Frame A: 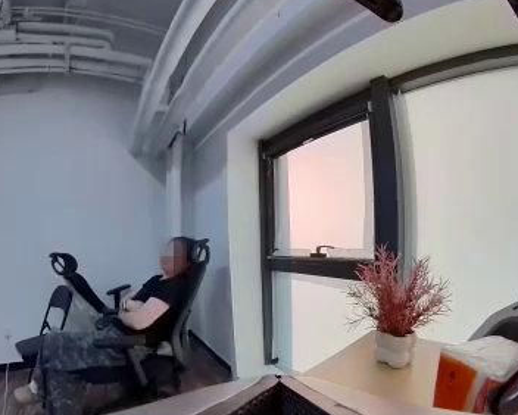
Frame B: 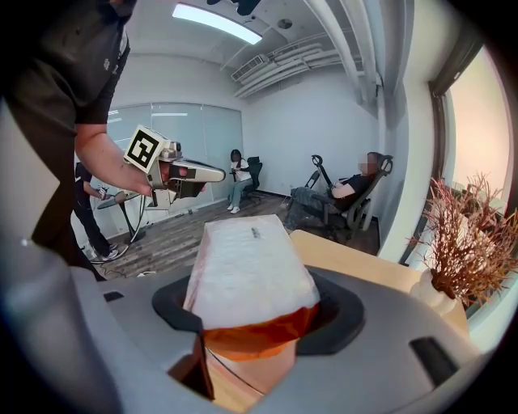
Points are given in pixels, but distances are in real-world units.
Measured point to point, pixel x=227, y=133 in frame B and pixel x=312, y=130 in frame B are 1.99 m apart.
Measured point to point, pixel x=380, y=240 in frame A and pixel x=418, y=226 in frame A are 0.19 m apart.
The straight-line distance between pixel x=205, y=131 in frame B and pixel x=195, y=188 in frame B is 2.92 m.
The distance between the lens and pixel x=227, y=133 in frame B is 2.78 m.
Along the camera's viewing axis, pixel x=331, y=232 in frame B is 1.39 m out.
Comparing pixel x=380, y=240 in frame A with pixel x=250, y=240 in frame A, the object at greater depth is pixel x=250, y=240 in frame A.
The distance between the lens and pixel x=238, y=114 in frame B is 2.78 m.
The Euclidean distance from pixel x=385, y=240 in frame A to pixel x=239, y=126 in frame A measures 1.11 m.
